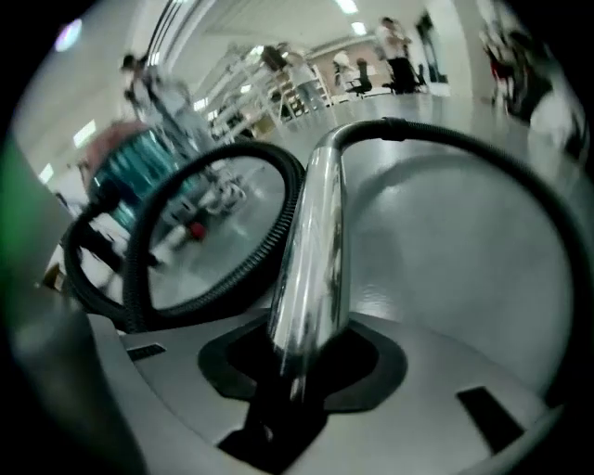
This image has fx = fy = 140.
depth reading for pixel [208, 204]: 39.2 centimetres
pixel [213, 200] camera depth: 41.9 centimetres
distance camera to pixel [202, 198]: 37.1 centimetres
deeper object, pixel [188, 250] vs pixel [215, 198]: pixel [215, 198]
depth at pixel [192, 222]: 30.2 centimetres
